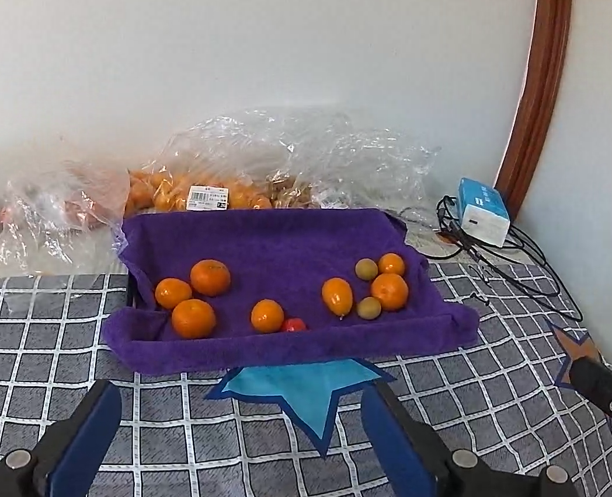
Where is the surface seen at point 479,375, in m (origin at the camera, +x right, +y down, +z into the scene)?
(0.195, 0.129, 0.342)

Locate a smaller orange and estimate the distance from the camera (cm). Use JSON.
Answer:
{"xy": [266, 314], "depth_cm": 32.6}

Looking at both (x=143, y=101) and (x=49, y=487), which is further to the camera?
(x=143, y=101)

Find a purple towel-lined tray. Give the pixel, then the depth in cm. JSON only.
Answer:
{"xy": [295, 235], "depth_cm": 47.2}

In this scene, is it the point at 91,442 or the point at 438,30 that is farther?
the point at 438,30

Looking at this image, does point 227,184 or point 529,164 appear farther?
point 529,164

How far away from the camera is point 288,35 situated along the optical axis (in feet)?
1.583

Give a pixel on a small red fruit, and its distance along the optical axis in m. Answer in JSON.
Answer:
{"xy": [295, 325], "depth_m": 0.327}

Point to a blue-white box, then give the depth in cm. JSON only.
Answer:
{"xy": [484, 218], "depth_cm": 56.7}

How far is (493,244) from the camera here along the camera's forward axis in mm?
581

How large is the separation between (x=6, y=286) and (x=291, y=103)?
479mm

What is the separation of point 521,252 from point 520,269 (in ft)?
0.285

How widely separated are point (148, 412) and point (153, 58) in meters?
0.476

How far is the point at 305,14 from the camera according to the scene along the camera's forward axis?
469 millimetres

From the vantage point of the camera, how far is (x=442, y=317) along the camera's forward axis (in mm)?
355

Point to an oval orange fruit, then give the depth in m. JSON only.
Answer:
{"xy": [337, 294], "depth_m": 0.366}

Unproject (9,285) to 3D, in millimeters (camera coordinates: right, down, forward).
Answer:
(-326, 32, 297)

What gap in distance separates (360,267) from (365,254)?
55 millimetres

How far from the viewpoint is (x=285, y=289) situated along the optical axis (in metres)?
0.391

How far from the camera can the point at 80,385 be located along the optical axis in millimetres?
248

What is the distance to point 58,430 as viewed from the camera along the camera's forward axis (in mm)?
65

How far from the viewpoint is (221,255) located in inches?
16.47
